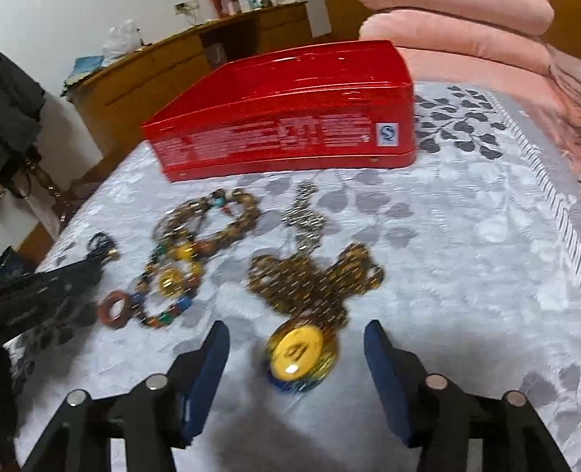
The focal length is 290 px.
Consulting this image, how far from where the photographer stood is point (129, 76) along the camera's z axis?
120.0 centimetres

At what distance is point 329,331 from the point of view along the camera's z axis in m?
0.125

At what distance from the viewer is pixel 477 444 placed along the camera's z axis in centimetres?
7.7

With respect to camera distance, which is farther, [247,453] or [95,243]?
[95,243]

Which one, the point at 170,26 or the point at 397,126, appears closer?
the point at 397,126

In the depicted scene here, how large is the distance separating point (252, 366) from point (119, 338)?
98 millimetres

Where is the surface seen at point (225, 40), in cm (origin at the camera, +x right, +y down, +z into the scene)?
(-49.4, -147.3, 176.3)

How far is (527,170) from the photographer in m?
0.179

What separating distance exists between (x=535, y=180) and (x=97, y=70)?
1.801 m

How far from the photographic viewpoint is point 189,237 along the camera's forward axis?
18.8cm

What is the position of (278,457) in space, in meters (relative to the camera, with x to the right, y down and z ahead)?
(-0.006, 0.094, 0.097)

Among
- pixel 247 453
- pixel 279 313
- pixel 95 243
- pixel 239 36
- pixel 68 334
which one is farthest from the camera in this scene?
pixel 239 36

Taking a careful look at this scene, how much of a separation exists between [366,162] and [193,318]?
16.7cm

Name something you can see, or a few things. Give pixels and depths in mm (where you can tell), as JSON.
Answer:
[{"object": "brown-gold chain", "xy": [310, 277]}, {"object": "round yellow pendant", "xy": [299, 355], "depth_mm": 109}]

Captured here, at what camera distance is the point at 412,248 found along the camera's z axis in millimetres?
157

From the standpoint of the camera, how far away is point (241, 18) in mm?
1617

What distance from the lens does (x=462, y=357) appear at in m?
0.108

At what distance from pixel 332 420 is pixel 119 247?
0.221 metres
